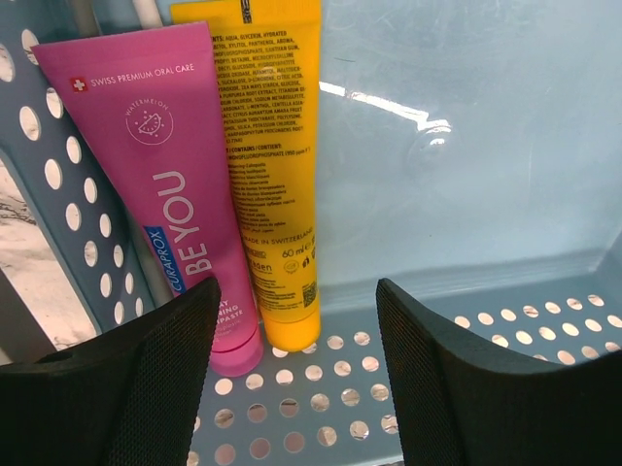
Looking at the point at column 123, row 410 and the pink tube located at column 160, row 184, the one further back is the pink tube located at column 160, row 184.
In camera coordinates, the point at column 279, row 168 has a depth of 134mm.
Comparing how far the point at column 487, row 104 and the point at column 121, row 367 are from the camera, the farther is the point at column 487, row 104.
The camera's distance to the point at column 268, row 365 comes out to 193mm.
The direct distance between the pink tube located at column 160, row 184 and the point at column 487, row 104 works out to 132mm.
Along the camera's viewing axis, the point at column 272, row 449 is 164mm out.
